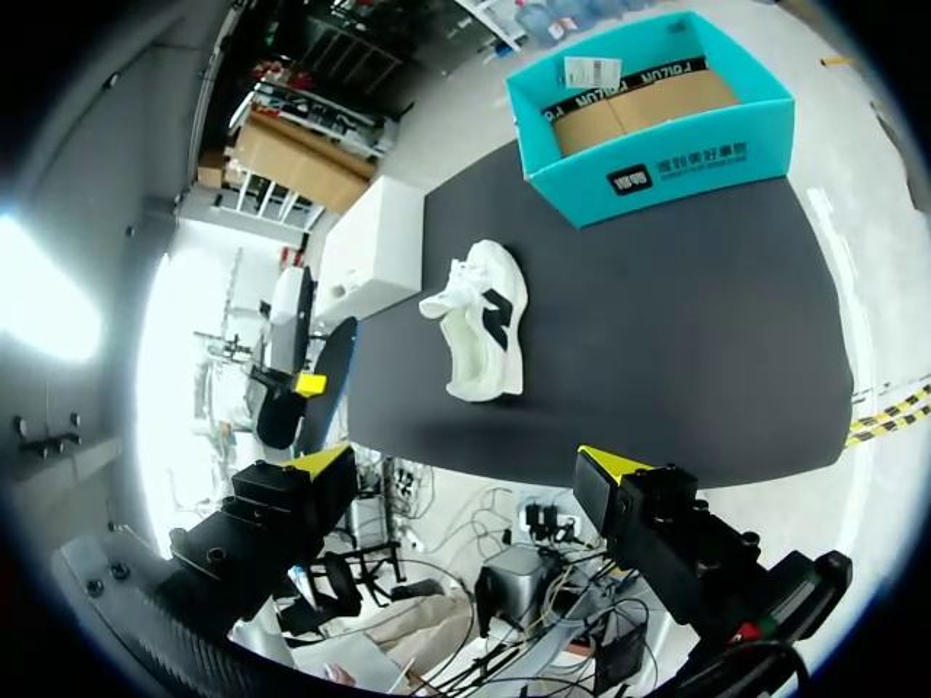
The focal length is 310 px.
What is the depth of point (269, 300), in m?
4.404
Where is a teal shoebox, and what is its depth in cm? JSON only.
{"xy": [677, 131], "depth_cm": 22.5}
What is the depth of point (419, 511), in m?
1.766
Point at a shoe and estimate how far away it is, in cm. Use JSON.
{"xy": [480, 306], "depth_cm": 47.8}
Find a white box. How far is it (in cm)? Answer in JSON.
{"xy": [373, 250], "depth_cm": 64.9}
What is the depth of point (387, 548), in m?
1.824
